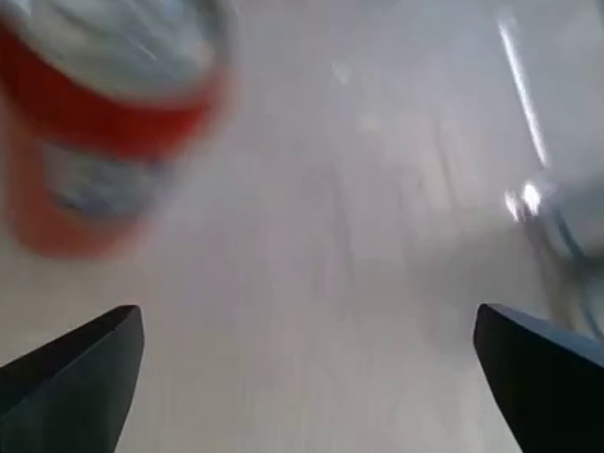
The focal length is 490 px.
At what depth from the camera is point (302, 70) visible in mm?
311

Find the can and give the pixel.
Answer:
(101,112)

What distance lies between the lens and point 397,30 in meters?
0.373

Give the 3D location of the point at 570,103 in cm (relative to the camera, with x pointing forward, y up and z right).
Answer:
(45.8, 11.0, 24.0)

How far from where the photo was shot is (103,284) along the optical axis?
20.7cm

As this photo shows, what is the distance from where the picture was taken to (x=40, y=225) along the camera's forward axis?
0.641 feet

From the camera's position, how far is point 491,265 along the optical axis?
1.090 ft

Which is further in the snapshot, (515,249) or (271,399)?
(515,249)

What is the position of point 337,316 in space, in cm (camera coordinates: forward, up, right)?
(25.9, -4.7, 1.8)

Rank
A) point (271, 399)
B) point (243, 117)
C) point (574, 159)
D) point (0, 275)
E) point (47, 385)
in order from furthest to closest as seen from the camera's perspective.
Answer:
point (574, 159)
point (243, 117)
point (271, 399)
point (0, 275)
point (47, 385)

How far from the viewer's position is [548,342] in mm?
86

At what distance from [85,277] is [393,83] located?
0.245 meters

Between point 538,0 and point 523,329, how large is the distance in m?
0.511

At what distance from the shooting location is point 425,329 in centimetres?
28.5

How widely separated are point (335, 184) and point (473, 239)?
0.352ft

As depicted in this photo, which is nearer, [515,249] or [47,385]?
[47,385]

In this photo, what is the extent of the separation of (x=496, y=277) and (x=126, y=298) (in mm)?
238

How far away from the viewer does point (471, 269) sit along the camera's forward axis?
32.2cm
